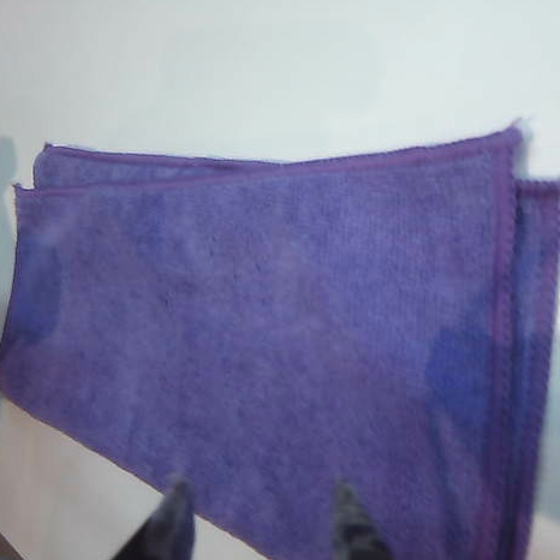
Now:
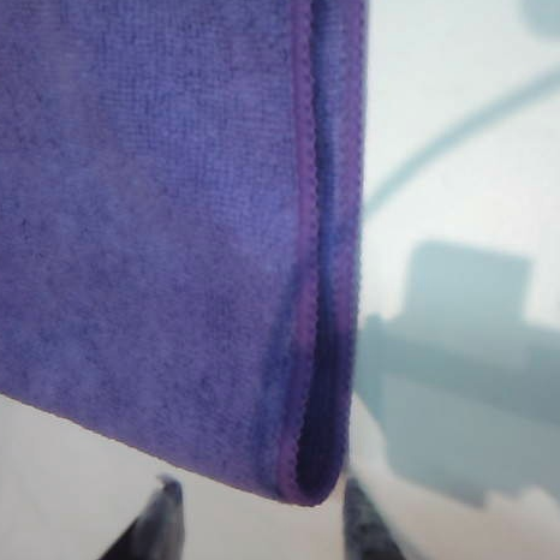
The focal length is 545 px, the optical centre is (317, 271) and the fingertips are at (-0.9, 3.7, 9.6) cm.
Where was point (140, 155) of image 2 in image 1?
[345, 329]
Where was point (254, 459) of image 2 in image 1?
out of view
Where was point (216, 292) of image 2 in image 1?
[400, 453]
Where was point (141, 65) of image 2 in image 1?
[353, 258]
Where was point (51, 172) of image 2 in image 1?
[257, 324]
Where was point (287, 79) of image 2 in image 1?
[487, 288]
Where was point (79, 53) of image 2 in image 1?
[303, 243]
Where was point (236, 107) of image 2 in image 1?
[435, 301]
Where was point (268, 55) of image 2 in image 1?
[470, 266]
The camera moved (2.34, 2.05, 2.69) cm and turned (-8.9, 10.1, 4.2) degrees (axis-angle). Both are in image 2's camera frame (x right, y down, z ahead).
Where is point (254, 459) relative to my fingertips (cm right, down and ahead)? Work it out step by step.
Same point in image 1: out of view, so can't triangulate
Depth by eye ~ 14.5 cm
Right of the camera = (x - centre x) * depth / focal length = (254 - 317) * 14.5 / 545 = -1.7 cm
Down from the camera = (y - centre y) * depth / focal length = (459 - 271) * 14.5 / 545 = 5.0 cm
Offset = (right, down, depth) - fingertips = (-1.7, 5.0, 14.5) - (-0.9, 3.7, 9.6) = (-0.8, 1.3, 4.9) cm
Would closing now pinch that exact spot? no
